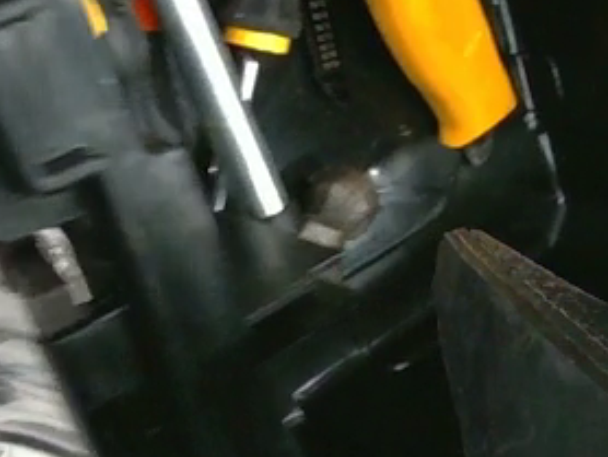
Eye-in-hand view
Taking the spot at pixel 191,289 as the closer one, how much farther is the spot at pixel 458,79, in centimetres? Leave out the unit.
10.7
Now determine: the spot at pixel 600,250 or the spot at pixel 162,182, which is farther from the camera?
spot at pixel 600,250
Tell me the distance from the viewpoint to the spot at pixel 121,315. (Unit: centimetres) Leave out the unit.
12.9
Which of the spot at pixel 130,171 or the spot at pixel 357,394 is the shorter distance from the camera?
spot at pixel 130,171
